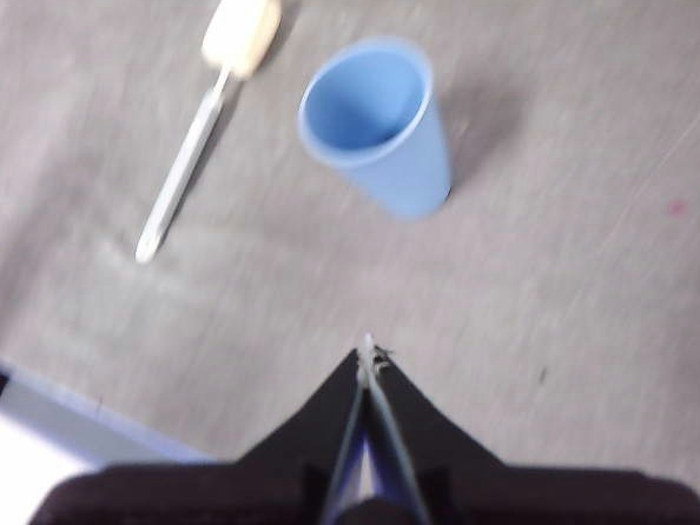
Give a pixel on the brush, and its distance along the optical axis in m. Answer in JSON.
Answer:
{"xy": [206, 120], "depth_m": 0.503}

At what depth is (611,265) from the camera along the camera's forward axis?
325 millimetres

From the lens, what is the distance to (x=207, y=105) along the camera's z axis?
0.51 meters

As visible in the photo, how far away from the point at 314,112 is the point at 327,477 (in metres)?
0.29

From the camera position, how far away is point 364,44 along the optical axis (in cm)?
47.3

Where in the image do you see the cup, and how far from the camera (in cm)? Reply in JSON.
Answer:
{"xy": [376, 125], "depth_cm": 38.0}

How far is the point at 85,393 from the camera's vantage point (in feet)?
1.50

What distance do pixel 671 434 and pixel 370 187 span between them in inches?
8.64

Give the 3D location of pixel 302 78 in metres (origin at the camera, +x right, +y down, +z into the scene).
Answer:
(-0.044, -0.169, 0.488)

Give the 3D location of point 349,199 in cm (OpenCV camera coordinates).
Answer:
(0.0, -5.0, 42.0)

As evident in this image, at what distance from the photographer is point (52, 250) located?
1.758 feet

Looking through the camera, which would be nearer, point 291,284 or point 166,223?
point 291,284

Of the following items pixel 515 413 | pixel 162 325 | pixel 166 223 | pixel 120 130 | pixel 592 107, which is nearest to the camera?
pixel 515 413

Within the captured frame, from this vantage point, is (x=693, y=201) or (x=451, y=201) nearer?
(x=693, y=201)

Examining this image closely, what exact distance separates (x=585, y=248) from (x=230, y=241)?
10.89 inches

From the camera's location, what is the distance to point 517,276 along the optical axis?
13.62 inches

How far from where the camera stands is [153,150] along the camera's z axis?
0.53 metres

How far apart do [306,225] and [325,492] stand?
361 mm

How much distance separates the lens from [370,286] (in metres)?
0.39
